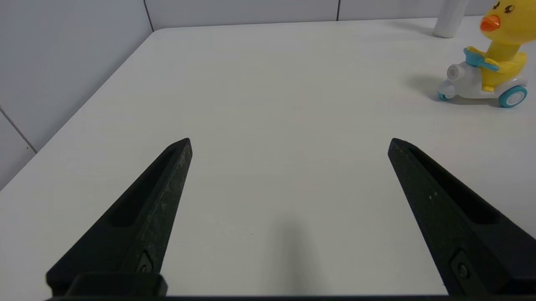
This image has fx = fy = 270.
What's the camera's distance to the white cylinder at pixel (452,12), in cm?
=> 45
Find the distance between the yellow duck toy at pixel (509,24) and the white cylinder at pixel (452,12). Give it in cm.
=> 24
